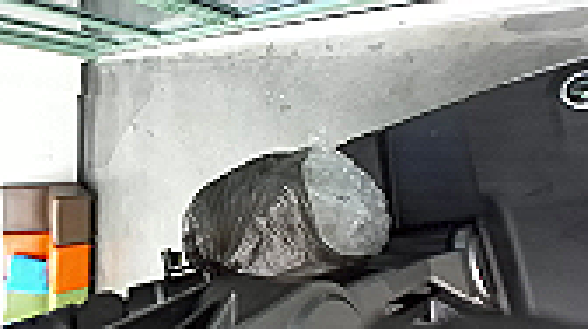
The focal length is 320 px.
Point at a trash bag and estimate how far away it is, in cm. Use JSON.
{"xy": [257, 232], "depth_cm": 49.4}
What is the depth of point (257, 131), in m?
1.48
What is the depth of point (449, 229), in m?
0.53
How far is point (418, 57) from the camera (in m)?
0.90
